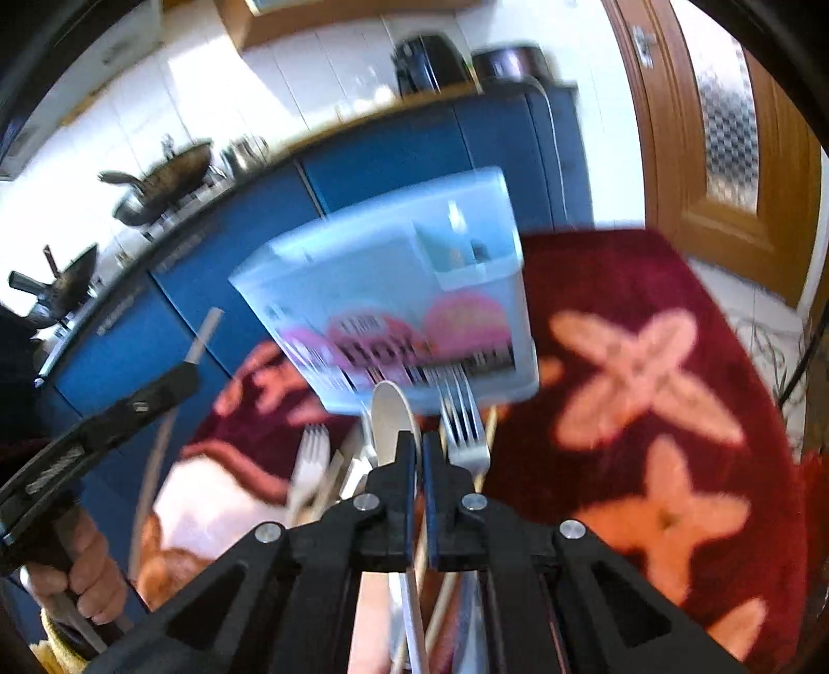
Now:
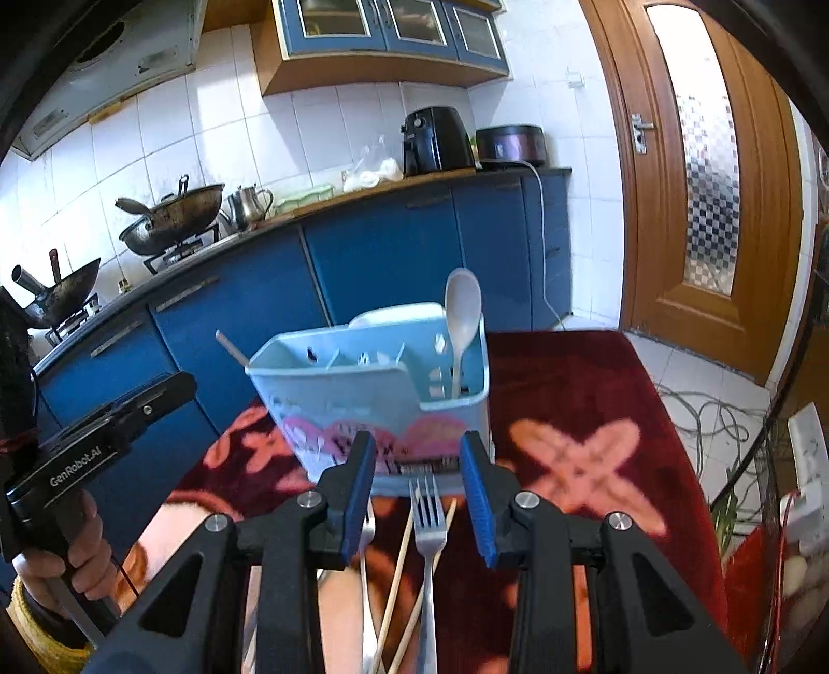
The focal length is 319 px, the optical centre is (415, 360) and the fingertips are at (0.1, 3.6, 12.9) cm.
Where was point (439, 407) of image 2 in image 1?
[462, 283]
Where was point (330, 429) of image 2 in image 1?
[331, 330]
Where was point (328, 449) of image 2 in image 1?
[335, 361]
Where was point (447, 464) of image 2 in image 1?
[481, 364]
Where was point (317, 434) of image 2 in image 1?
[320, 343]
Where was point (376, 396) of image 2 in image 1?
[382, 279]
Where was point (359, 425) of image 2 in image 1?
[364, 318]
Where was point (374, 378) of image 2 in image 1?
[375, 255]
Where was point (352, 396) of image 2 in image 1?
[353, 284]
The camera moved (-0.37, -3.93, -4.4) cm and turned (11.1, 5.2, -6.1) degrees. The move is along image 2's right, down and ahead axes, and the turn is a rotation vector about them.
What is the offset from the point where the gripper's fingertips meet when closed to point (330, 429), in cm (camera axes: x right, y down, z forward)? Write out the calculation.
Same point in image 1: (331, 330)
Lens distortion: too large to triangulate
Depth ≈ 24.1 cm
Right of the camera ≈ -6.7 cm
Down from the camera ≈ 5.5 cm
Offset = (right, down, depth) - fingertips = (-6.7, 5.5, 24.1) - (0.1, 3.6, 12.9) = (-6.8, 1.9, 11.2) cm
Between the fingers? no
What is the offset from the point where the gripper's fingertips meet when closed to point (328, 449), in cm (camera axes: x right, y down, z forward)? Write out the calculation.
Same point in image 1: (335, 361)
Lens distortion: too large to triangulate
Depth ≈ 25.8 cm
Right of the camera ≈ -7.4 cm
Down from the camera ≈ 7.7 cm
Offset = (right, down, depth) - fingertips = (-7.4, 7.7, 25.8) - (0.1, 3.6, 12.9) = (-7.5, 4.1, 12.9) cm
Between the fingers? no
